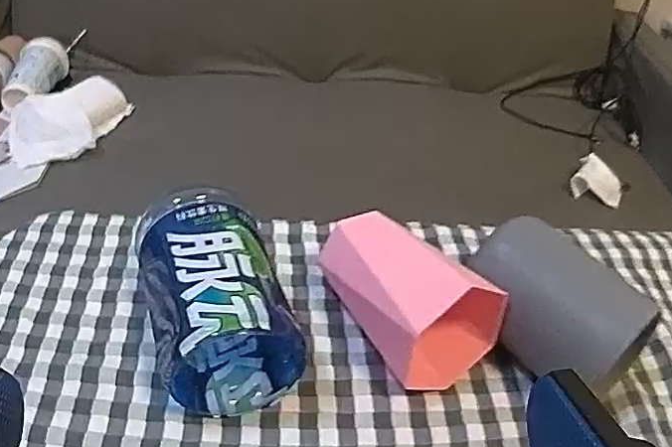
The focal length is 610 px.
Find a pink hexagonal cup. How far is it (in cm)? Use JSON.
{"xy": [426, 314], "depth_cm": 27.1}
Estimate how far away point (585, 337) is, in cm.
26.9
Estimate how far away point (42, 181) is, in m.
0.797
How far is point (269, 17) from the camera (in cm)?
105.2
